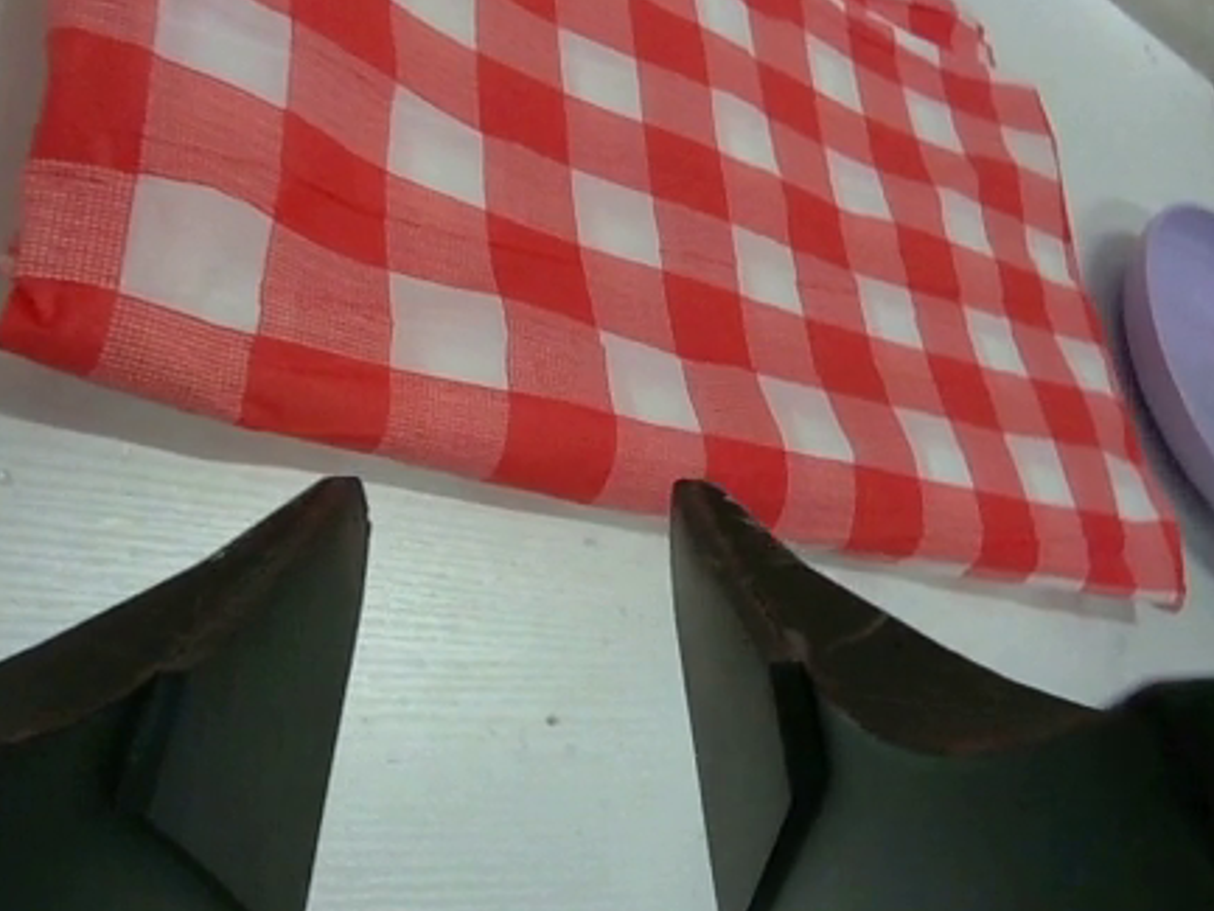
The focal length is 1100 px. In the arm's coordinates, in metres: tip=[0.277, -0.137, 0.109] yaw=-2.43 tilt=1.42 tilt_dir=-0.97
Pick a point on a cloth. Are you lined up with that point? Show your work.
Cloth: at (478, 144)
Where the gripper would land if lowered vertically: (244, 663)
Gap right in the picture ~ 0.037 m
Gap up in the picture ~ 0.142 m
Picture right, in the arm's axes = (cos(yaw), sin(yaw)) = (cos(-2.43), sin(-2.43)) = (-0.757, -0.653)
Picture up, in the arm's axes = (-sin(yaw), cos(yaw)) = (0.653, -0.757)
Move = gap right * picture right + gap up * picture up = 0.037 * (-0.757, -0.653) + 0.142 * (0.653, -0.757) = (0.065, -0.132) m
New position = tip + move = (0.277, -0.137) + (0.065, -0.132) = (0.342, -0.269) m
Distance to move = sqrt(0.065**2 + (-0.132)**2) = 0.147 m
Lined up (within 0.02 m)? 0.147 >= 0.02, so no
